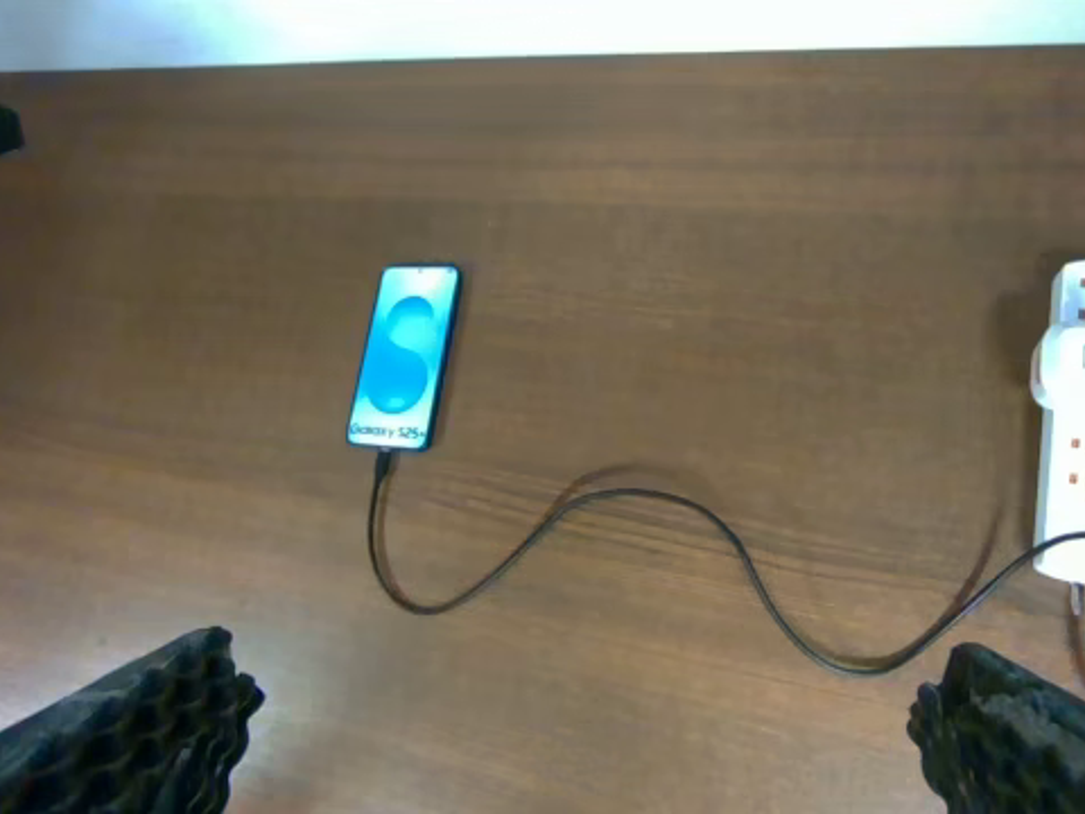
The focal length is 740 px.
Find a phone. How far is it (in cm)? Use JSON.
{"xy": [414, 308], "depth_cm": 61.6}
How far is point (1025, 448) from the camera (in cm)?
48.2
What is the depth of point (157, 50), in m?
0.77
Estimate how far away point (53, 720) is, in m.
0.07
